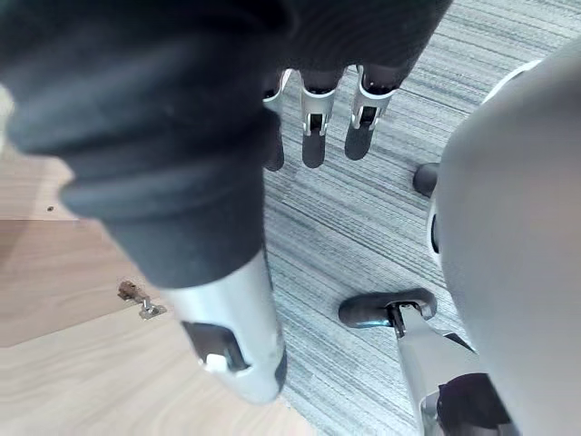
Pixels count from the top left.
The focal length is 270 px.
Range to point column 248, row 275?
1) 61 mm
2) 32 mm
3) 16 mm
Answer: 1
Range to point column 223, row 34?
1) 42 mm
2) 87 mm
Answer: 1
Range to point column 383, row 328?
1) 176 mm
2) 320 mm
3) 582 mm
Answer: 3
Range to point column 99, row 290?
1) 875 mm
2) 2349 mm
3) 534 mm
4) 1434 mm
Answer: 3
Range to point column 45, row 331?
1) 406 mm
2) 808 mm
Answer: 1
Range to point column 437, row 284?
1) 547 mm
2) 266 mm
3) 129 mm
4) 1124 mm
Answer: 1
